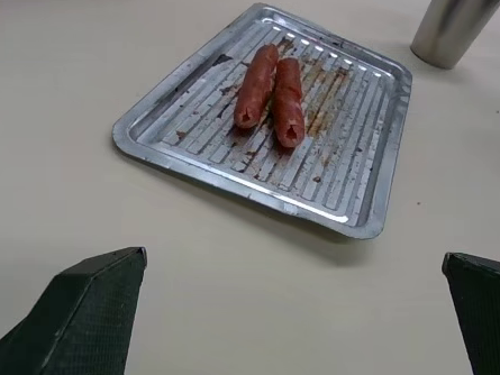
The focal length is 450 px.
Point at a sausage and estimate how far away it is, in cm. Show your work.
Location: (256, 89)
Opposite edges: (243, 81), (271, 91)
Size in pixels = sqrt((271 - 243)^2 + (91 - 81)^2) = 30 px
Real size ≈ 1.8 cm
Distance from the camera = focal length * real size / size in pixels = 450 * 1.8 / 30 = 27.0 cm
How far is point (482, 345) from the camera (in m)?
0.08
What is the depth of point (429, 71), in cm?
41.1
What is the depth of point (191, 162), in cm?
21.8
